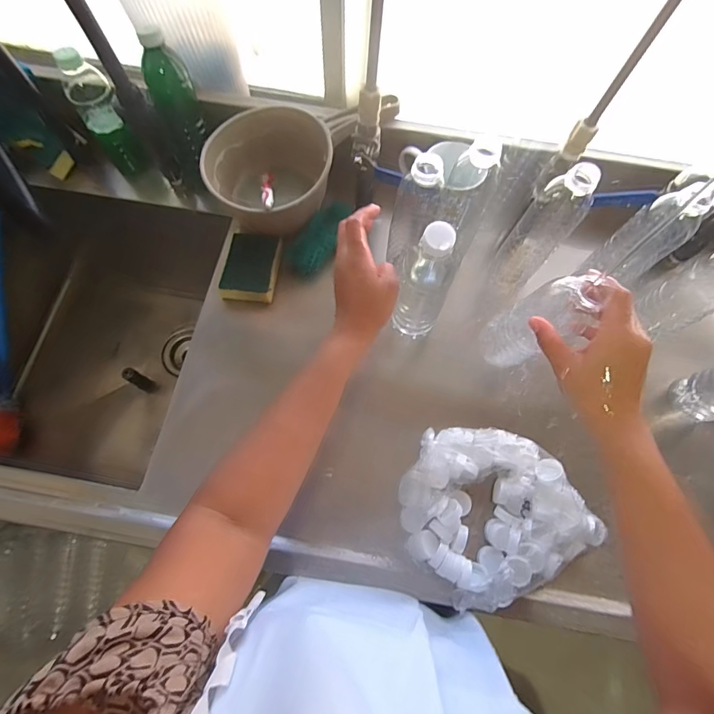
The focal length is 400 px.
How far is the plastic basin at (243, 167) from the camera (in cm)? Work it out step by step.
Edges: (199, 166), (331, 166)
True span ≈ 19.1 cm
Apparent span = 331 - 199 = 132 px
Depth = focal length * true span / apparent span = 400 * 19.1 / 132 = 57.9 cm
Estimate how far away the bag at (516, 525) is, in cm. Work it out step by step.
Edges: (426, 429), (540, 587)
True span ≈ 23.5 cm
Apparent span = sqrt((540 - 426)^2 + (587 - 429)^2) = 195 px
Depth = focal length * true span / apparent span = 400 * 23.5 / 195 = 48.2 cm
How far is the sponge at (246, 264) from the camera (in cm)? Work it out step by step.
Edges: (254, 234), (244, 302)
True span ≈ 9.9 cm
Apparent span = sqrt((254 - 244)^2 + (302 - 234)^2) = 69 px
Depth = focal length * true span / apparent span = 400 * 9.9 / 69 = 57.4 cm
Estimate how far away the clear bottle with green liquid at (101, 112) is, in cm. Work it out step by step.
Edges: (59, 48), (142, 173)
True span ≈ 21.6 cm
Apparent span = sqrt((142 - 59)^2 + (173 - 48)^2) = 150 px
Depth = focal length * true span / apparent span = 400 * 21.6 / 150 = 57.6 cm
